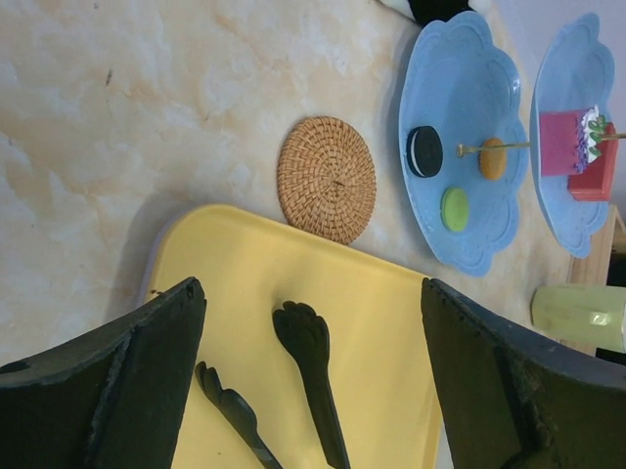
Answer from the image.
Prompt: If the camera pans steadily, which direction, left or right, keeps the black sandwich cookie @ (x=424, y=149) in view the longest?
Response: right

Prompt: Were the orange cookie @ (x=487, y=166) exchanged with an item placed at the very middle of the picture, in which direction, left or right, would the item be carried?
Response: right

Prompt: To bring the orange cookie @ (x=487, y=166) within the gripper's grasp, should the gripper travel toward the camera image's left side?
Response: no

